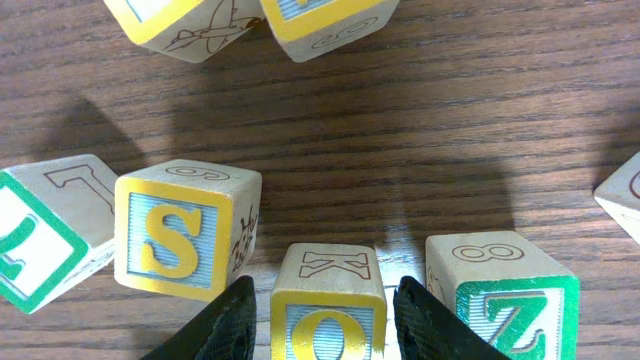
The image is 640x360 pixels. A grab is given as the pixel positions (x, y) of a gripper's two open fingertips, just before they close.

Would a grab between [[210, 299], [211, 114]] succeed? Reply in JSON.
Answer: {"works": true}

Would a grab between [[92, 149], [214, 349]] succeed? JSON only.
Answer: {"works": false, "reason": "slips"}

